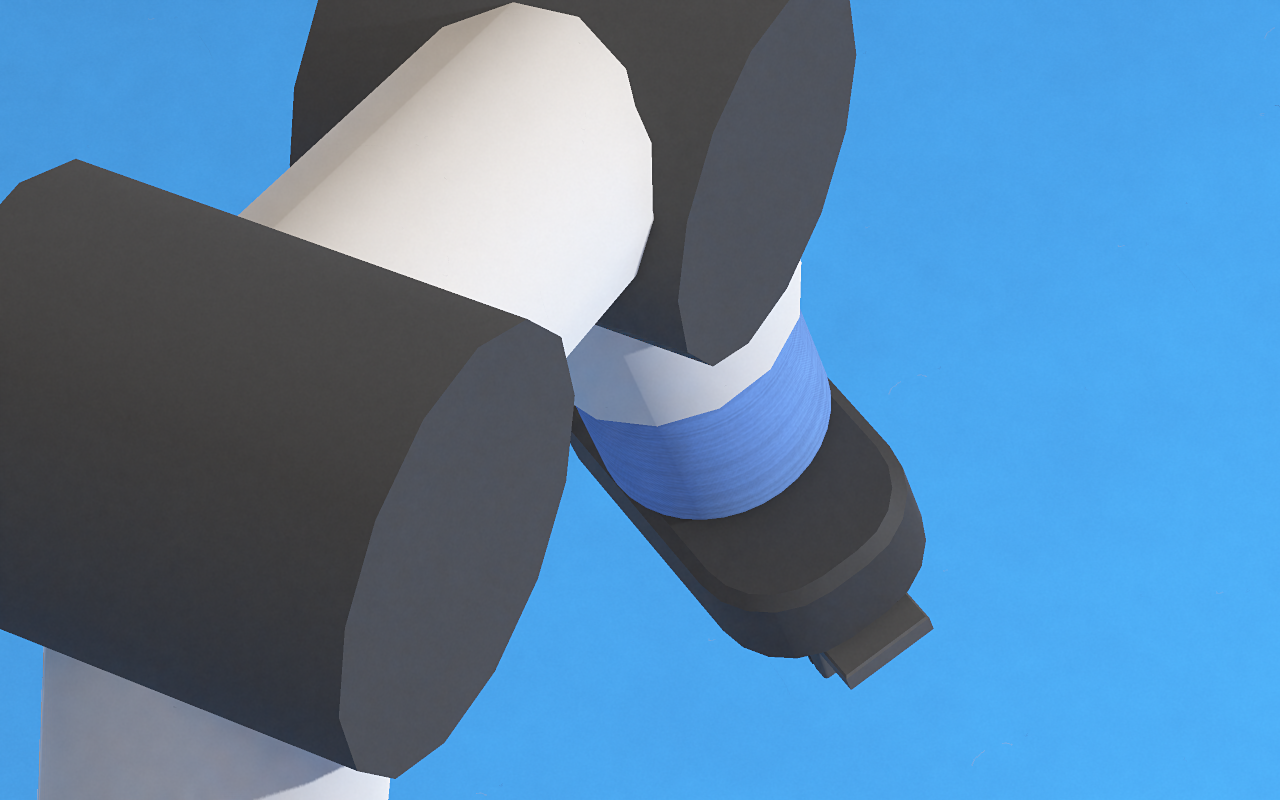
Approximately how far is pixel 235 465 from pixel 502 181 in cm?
11.0

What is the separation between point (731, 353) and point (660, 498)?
0.09 meters

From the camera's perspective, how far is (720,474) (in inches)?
36.52

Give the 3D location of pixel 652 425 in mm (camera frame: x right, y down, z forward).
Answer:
(2, 5, 903)

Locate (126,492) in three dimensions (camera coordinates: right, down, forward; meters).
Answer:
(-0.077, 0.014, 0.680)

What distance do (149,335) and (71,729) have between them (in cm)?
7.4

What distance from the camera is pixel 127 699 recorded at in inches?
27.88

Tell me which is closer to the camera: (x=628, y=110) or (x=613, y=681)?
(x=628, y=110)

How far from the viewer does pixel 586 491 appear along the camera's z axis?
4.583 feet

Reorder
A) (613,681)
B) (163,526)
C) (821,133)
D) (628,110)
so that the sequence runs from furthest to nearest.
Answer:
(613,681) → (821,133) → (628,110) → (163,526)

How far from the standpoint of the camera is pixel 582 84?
80.6cm

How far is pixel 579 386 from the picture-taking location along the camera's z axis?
2.942ft

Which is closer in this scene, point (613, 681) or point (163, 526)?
point (163, 526)

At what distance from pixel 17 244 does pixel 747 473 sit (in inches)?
10.39

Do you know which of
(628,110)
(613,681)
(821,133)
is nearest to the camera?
(628,110)

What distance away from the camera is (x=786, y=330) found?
904mm

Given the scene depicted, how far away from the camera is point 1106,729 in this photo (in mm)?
1327

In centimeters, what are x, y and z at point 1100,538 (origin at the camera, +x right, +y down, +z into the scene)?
(14.1, 4.2, 138.1)

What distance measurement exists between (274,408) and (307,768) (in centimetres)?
7.0

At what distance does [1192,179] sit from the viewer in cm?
149.7

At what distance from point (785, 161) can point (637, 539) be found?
0.54m

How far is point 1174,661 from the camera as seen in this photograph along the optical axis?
134.6 centimetres
